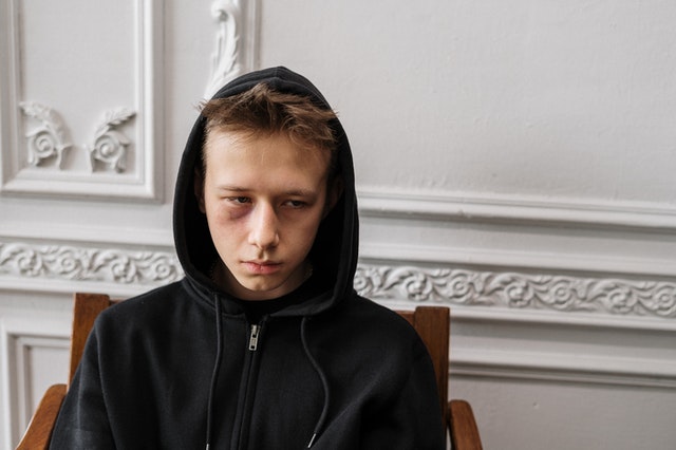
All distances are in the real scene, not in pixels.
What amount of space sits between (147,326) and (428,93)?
2.27ft

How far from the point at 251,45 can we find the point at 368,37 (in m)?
0.23

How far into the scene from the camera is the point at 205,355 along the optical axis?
120 cm

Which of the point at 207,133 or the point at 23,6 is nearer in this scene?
the point at 207,133

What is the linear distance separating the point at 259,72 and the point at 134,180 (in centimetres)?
49

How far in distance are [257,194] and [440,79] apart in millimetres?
549

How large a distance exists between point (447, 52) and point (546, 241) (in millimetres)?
435

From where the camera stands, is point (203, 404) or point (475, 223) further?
point (475, 223)

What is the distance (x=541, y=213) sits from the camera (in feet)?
4.76

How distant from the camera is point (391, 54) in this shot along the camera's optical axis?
1417mm

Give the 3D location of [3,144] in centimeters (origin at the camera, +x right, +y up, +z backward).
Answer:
(-68, 17, -148)

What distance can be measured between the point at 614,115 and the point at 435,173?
37cm

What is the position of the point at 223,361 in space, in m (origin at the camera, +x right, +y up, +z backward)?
(-0.19, -0.22, -1.19)

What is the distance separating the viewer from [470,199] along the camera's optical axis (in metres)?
1.46

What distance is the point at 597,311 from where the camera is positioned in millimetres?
1521

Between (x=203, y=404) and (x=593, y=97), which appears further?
(x=593, y=97)

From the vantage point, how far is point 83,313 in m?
1.31

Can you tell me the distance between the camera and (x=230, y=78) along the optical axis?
142 centimetres

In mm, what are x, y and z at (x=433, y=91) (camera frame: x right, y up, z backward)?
(188, 263, -1431)

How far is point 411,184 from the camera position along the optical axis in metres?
1.47

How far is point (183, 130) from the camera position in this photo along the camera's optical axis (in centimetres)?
148
